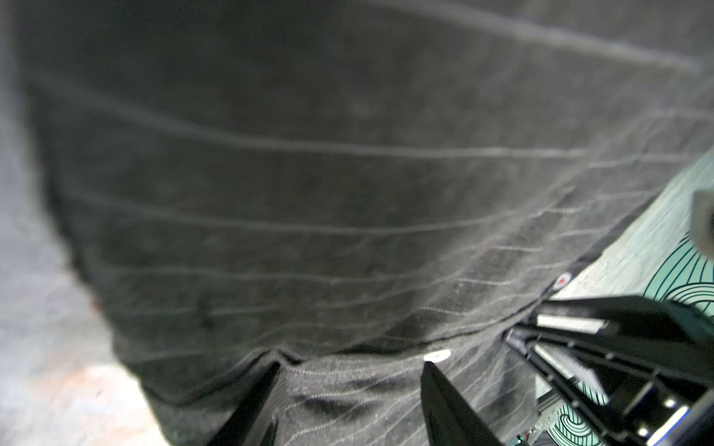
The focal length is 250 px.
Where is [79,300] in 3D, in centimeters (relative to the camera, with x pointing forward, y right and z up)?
(6.6, -7.2, -1.8)

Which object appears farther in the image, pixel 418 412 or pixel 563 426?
pixel 563 426

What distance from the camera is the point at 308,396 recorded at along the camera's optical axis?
0.12m

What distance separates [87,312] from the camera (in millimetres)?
68

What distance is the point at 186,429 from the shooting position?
93 millimetres

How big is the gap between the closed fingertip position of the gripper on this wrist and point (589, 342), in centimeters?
14.1

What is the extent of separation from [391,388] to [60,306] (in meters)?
0.14

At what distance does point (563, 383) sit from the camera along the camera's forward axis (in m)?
0.15

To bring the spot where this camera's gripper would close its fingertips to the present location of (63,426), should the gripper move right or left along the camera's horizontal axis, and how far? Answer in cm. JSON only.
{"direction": "left", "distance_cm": 9.0}

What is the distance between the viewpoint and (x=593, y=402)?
0.468ft

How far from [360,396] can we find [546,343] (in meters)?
0.12

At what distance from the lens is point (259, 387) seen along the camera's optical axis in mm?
77

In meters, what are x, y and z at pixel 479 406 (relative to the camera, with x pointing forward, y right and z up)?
(0.204, 0.105, -0.136)

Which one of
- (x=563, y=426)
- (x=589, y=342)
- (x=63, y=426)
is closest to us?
(x=63, y=426)

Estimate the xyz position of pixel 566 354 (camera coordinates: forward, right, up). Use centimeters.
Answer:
(15.3, 13.2, -7.2)

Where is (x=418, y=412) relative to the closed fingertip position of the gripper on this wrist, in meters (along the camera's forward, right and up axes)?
(0.067, 0.044, -0.060)

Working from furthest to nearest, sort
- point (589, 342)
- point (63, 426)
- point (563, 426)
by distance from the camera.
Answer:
point (563, 426) → point (589, 342) → point (63, 426)

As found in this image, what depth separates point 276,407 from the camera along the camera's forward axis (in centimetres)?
8.5

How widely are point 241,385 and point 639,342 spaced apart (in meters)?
0.20

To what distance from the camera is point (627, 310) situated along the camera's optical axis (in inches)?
5.98

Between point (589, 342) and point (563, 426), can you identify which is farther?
point (563, 426)

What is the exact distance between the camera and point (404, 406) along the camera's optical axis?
0.495ft

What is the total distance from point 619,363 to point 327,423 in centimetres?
15.7
